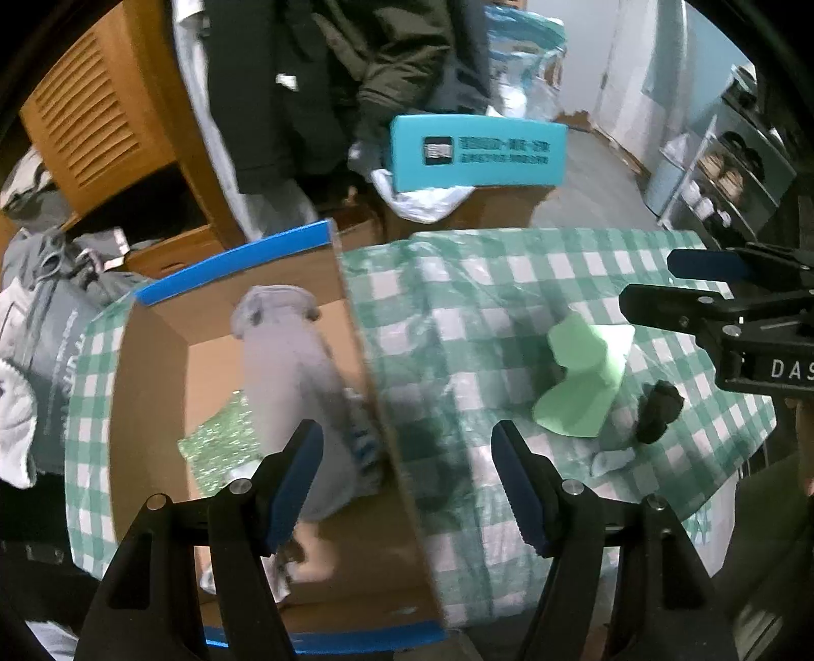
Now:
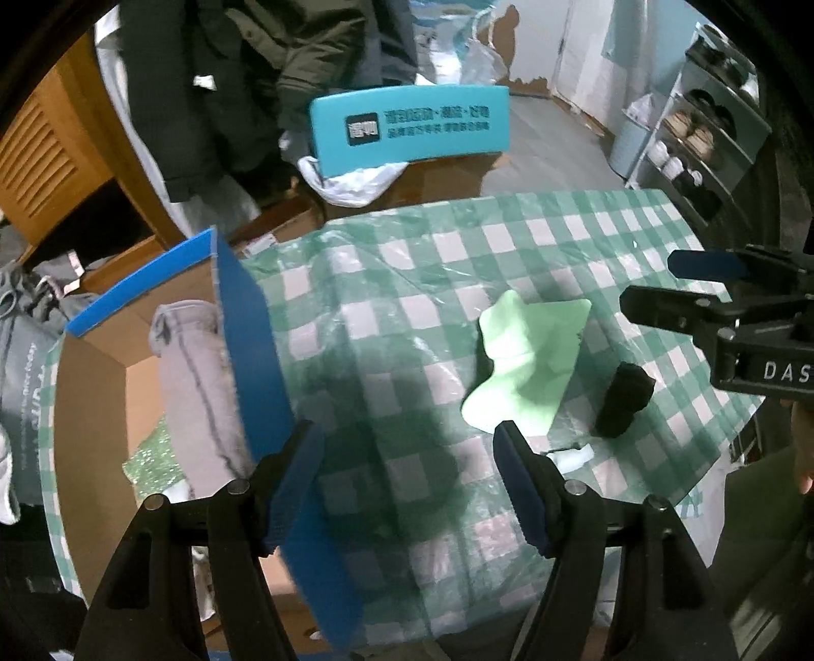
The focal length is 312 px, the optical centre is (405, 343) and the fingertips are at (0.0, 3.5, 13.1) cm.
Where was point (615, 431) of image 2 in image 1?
[650, 439]
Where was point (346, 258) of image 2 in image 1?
[434, 268]
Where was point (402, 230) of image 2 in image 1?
[482, 250]
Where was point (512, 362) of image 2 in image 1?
[574, 373]
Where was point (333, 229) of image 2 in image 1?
[421, 240]
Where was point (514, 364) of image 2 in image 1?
[576, 375]
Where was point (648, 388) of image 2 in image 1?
[678, 404]
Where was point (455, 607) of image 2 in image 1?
[517, 588]
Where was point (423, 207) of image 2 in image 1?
[499, 231]
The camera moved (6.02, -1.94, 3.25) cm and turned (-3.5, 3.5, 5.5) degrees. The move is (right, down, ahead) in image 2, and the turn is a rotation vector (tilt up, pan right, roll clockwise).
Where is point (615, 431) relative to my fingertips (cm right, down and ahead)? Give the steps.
Match in image 1: (650, 439)
Lens distortion: too large to triangulate
Estimated depth ≈ 22.6 cm
Right of the camera ≈ 18.9 cm
Down from the camera ≈ 8.0 cm
From the fingertips = (right, down, depth) − fingertips = (18.9, 8.0, 22.6) − (0.0, 3.5, 13.1) = (18.9, 4.5, 9.5) cm
Between the fingers? no
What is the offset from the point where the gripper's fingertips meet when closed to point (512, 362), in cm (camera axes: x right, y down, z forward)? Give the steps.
Match in image 1: (574, 373)
Lens distortion: too large to triangulate
Estimated depth ≈ 22.7 cm
Right of the camera ≈ 8.1 cm
Down from the camera ≈ 1.5 cm
From the fingertips = (right, down, depth) − fingertips = (8.1, 1.5, 22.7) − (0.0, 3.5, 13.1) = (8.1, -2.0, 9.6) cm
Between the fingers? no
